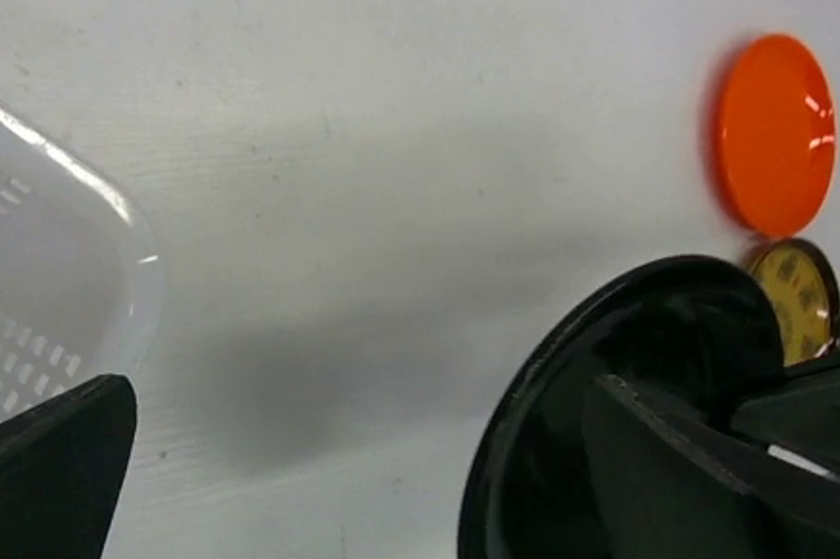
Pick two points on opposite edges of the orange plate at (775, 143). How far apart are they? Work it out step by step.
True size ≈ 14.9 cm
Edge pixels: (774, 35), (774, 237)
Apparent size = 237 − 35 = 202 px
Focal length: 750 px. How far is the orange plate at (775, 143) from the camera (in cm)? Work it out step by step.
Distance from the camera = focal length × true size / apparent size = 750 × 14.9 / 202 = 55.3 cm
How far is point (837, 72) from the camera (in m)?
0.62
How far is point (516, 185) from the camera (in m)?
0.44
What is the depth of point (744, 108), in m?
0.54
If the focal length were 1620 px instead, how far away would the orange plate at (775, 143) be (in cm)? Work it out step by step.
Distance from the camera = focal length × true size / apparent size = 1620 × 14.9 / 202 = 119.5 cm
